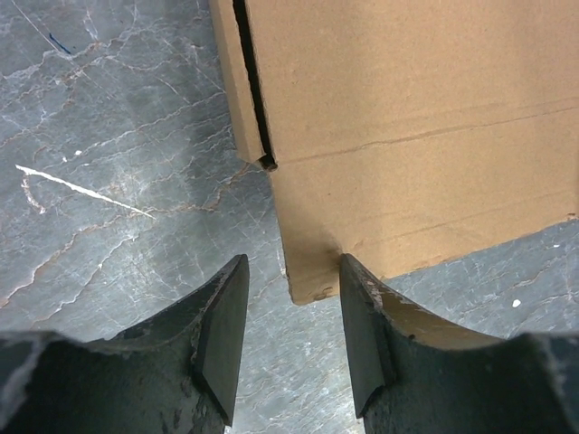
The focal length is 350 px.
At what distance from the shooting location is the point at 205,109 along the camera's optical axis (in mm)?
185

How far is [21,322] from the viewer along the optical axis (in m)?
0.18

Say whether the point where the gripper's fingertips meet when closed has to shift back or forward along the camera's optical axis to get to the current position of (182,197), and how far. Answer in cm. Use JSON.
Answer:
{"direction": "forward", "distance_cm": 4.3}

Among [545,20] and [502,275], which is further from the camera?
[502,275]

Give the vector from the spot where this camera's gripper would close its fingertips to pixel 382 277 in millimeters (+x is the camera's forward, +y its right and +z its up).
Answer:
(8, 41, -8)

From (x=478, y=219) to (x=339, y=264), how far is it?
0.07 metres

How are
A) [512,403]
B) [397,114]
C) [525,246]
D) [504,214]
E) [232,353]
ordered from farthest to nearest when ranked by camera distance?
[525,246] → [504,214] → [397,114] → [232,353] → [512,403]

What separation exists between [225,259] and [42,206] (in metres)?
0.10

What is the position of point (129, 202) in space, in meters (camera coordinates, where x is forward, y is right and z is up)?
(0.186, -0.087, 0.008)

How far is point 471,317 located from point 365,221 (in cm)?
17.9

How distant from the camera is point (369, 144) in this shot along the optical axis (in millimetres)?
141

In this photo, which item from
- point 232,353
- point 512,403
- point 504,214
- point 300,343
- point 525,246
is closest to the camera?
point 512,403

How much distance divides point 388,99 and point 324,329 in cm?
15.7

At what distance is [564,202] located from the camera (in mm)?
178

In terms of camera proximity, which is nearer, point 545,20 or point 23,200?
point 545,20

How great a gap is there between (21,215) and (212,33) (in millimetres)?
132

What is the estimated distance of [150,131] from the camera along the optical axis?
181 mm

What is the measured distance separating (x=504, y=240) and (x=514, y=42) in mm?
90

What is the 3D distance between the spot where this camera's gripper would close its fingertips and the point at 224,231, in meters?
0.07

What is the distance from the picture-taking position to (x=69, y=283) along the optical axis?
18.7 cm

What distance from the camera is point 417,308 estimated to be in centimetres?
8.9

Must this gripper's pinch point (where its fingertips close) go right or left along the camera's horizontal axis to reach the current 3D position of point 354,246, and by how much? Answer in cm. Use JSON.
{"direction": "right", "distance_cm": 2.7}

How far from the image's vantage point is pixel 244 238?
0.679 ft

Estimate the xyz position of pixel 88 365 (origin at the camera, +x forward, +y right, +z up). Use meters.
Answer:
(0.041, -0.024, -0.017)

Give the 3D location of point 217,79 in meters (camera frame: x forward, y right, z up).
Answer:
(0.183, -0.040, 0.072)

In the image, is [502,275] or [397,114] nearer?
[397,114]

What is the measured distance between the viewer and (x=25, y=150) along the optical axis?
16.8 centimetres
